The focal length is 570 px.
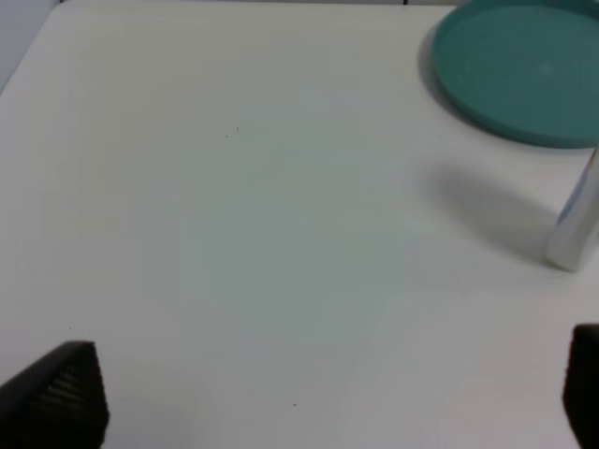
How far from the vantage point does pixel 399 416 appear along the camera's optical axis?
0.33 metres

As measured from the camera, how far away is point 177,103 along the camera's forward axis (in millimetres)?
510

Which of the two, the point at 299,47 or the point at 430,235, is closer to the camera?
the point at 430,235

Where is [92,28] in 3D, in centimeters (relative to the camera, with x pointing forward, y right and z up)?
(58.7, -21.1, 19.6)

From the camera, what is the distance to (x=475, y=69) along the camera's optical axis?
533 millimetres

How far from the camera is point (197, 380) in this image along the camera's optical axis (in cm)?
34.2

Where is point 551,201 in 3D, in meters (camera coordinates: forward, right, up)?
(0.435, 0.192, 0.014)

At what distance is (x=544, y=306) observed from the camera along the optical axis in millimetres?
374

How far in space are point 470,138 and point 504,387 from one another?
0.723ft

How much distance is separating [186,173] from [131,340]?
0.15m

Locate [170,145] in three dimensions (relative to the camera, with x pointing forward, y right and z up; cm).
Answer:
(47.4, -10.6, 6.3)

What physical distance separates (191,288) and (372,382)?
133mm

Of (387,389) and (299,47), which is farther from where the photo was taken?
(299,47)

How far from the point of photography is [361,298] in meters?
0.38

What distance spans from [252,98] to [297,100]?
0.04m

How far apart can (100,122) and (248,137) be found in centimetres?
12.9

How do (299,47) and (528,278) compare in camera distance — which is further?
(299,47)

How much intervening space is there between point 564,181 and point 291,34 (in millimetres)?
300

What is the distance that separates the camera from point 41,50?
22.13 inches

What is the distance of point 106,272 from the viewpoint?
1.285 feet

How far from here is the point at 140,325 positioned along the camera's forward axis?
365 mm
